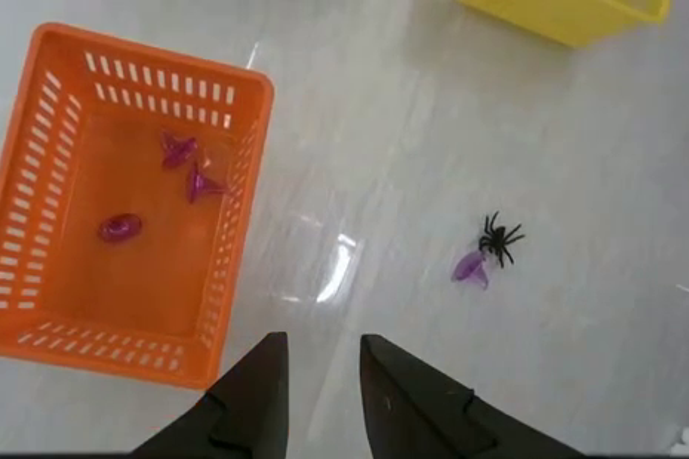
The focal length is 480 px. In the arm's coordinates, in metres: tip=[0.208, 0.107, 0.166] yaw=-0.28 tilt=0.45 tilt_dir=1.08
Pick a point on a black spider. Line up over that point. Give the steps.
Black spider: at (497, 239)
Going straight down, the gripper lands at: (271, 332)
Gap right in the image ≈ 0.143 m
Gap up in the image ≈ 0.057 m
Image right, in the arm's axes = (cos(yaw), sin(yaw)) = (cos(-0.28), sin(-0.28)) = (0.961, -0.276)
Image up, in the arm's axes = (-sin(yaw), cos(yaw)) = (0.276, 0.961)
Move = gap right × image right + gap up × image up = 0.143 × (0.961, -0.276) + 0.057 × (0.276, 0.961) = (0.153, 0.015) m
Target = tip + move = (0.208, 0.107) + (0.153, 0.015) = (0.361, 0.122) m
Distance to move = √(0.153² + 0.015²) = 0.154 m
Lined up before the move (within 0.02 m)? 0.154 ≥ 0.02, so no
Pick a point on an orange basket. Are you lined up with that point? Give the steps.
Orange basket: at (89, 304)
Going straight down, the gripper lands at: (271, 332)
Gap right in the image ≈ -0.102 m
Gap up in the image ≈ 0.017 m
Image right, in the arm's axes = (cos(yaw), sin(yaw)) = (cos(-0.28), sin(-0.28)) = (0.961, -0.276)
Image up, in the arm's axes = (-sin(yaw), cos(yaw)) = (0.276, 0.961)
Move = gap right × image right + gap up × image up = -0.102 × (0.961, -0.276) + 0.017 × (0.276, 0.961) = (-0.093, 0.044) m
Target = tip + move = (0.208, 0.107) + (-0.093, 0.044) = (0.115, 0.151) m
Distance to move = √((-0.093)² + 0.044²) = 0.103 m
Lined up (within 0.02 m)? 0.103 ≥ 0.02, so no
